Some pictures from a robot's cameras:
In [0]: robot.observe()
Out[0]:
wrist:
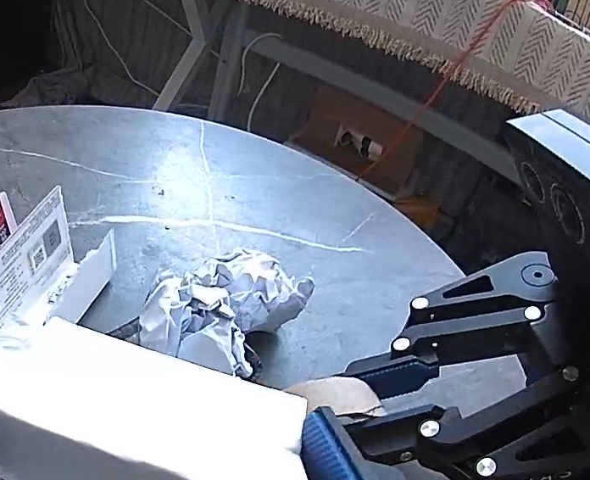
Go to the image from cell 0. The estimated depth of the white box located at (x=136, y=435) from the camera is nine centimetres.
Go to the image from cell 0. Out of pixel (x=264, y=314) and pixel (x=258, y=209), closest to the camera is pixel (x=264, y=314).
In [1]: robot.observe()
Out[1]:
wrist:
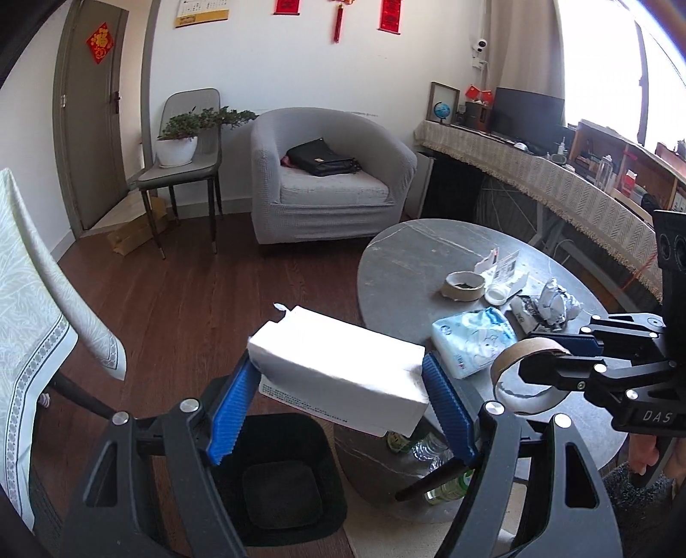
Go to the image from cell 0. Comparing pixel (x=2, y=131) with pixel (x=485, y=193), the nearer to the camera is pixel (x=2, y=131).
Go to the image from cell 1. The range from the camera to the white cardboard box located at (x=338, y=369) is ten centimetres.
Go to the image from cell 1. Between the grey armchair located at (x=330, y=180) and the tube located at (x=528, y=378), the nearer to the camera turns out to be the tube.
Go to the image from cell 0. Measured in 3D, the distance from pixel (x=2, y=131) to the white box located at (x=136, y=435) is thirty-three centimetres.
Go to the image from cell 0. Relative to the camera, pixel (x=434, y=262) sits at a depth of thirty-seven centimetres.
